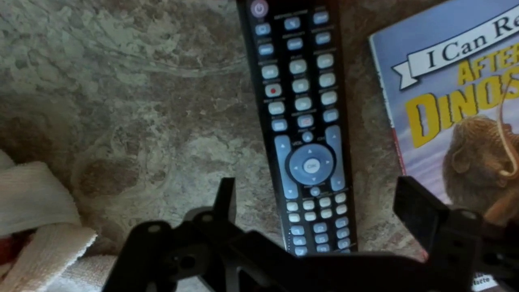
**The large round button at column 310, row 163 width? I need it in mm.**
around 25mm

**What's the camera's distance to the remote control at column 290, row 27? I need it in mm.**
around 138mm

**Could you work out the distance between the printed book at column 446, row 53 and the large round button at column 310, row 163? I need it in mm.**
around 99mm

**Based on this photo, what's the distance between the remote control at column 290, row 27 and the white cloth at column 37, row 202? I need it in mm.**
around 165mm

